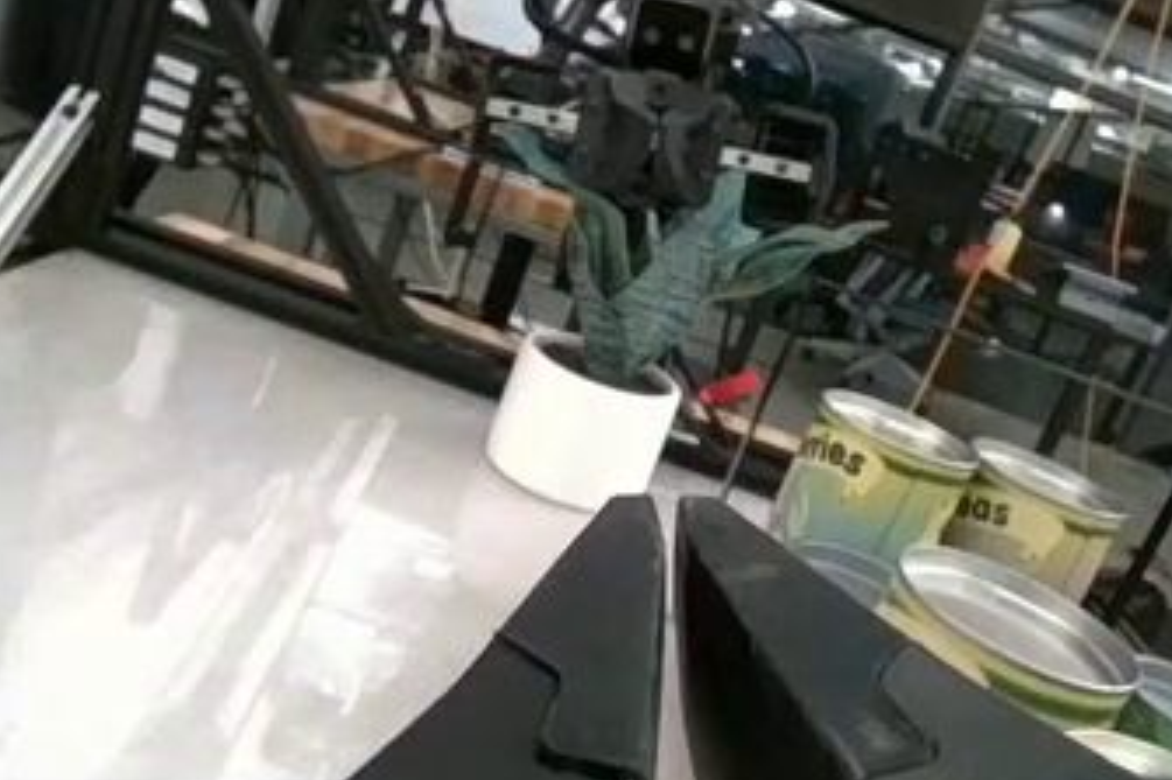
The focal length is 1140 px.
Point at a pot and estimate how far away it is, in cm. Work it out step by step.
Pixel: (575, 442)
Endpoints: (506, 395), (659, 456)
Size in the image = √((659 - 506)² + (456 - 395)²) = 165 px
Actual size ≈ 9.4 cm
Depth = focal length × actual size / size in the image = 1140 × 9.4 / 165 = 64.9 cm
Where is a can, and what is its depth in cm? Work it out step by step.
Pixel: (1033, 515)
Endpoints: (970, 488), (1106, 550)
Size in the image = √((1106 - 970)² + (550 - 488)²) = 149 px
Actual size ≈ 5.6 cm
Depth = focal length × actual size / size in the image = 1140 × 5.6 / 149 = 42.8 cm
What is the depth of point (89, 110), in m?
0.79
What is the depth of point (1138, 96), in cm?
442.7
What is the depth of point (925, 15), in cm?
440.7
